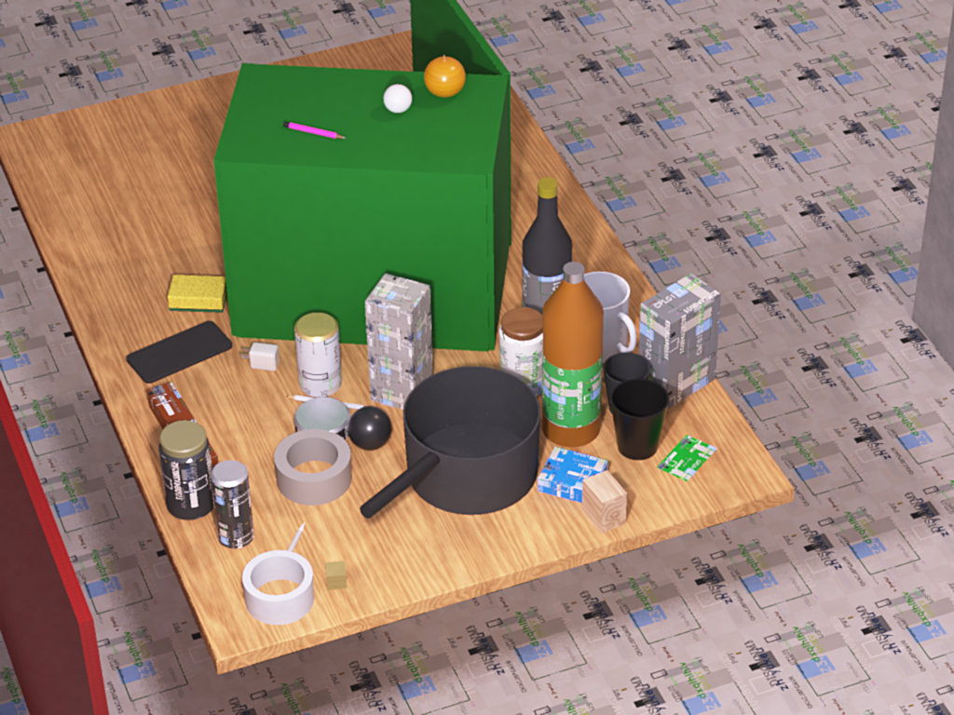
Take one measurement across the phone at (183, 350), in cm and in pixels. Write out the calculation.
Physical size ≈ 15.6 cm
Edge pixels: (134, 371), (223, 333)
Apparent size = √((223 − 134)² + (371 − 333)²) = 97 px
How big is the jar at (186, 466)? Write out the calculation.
Physical size ≈ 14.9 cm
Edge pixels: (181, 420), (192, 518)
Apparent size = √((192 − 181)² + (518 − 420)²) = 99 px
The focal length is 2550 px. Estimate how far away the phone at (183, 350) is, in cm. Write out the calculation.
Depth = focal length × physical size ÷ apparent size = 2550 × 15.6 ÷ 97 = 410.1 cm
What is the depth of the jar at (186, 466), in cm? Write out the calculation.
Depth = focal length × physical size ÷ apparent size = 2550 × 14.9 ÷ 99 = 383.8 cm
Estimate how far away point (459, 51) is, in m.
4.103
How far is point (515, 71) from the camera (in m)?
6.126
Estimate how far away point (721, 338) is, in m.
5.391
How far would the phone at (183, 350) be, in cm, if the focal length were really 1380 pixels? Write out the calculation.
Depth = focal length × physical size ÷ apparent size = 1380 × 15.6 ÷ 97 = 221.9 cm
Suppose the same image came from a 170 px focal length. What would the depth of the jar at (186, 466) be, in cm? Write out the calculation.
Depth = focal length × physical size ÷ apparent size = 170 × 14.9 ÷ 99 = 25.6 cm
